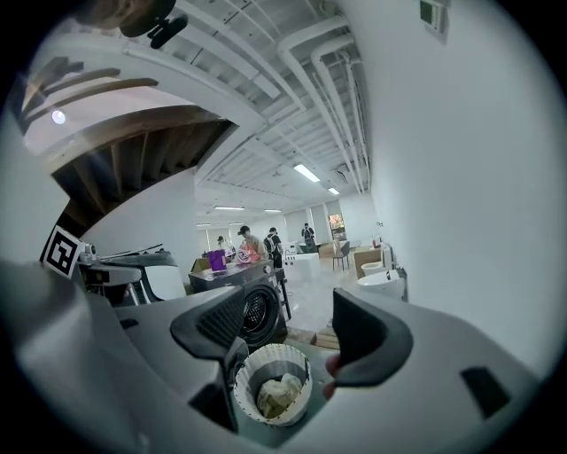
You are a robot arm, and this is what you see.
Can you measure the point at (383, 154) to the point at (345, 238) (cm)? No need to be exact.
roughly 377 cm
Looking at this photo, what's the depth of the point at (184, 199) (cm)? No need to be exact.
About 186 cm.
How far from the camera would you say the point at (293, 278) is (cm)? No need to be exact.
Approximately 384 cm.
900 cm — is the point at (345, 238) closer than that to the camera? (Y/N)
Y
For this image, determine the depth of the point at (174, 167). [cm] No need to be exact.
Looks like 151 cm.
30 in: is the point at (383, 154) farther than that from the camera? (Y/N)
Y
